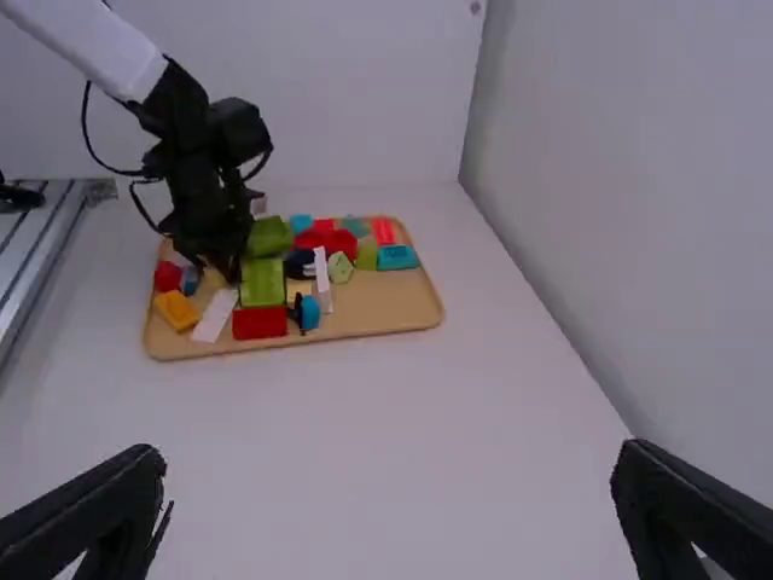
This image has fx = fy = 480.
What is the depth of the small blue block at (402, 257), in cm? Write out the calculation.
Physical span: about 6.0 cm
Edge pixels: (377, 257), (417, 257)
Span in the image = 417 - 377 = 40 px
Distance = focal length * physical span / span in the image = 480 * 6.0 / 40 = 72.0 cm
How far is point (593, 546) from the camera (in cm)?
42.6
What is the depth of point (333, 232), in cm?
71.6
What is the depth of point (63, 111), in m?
0.710
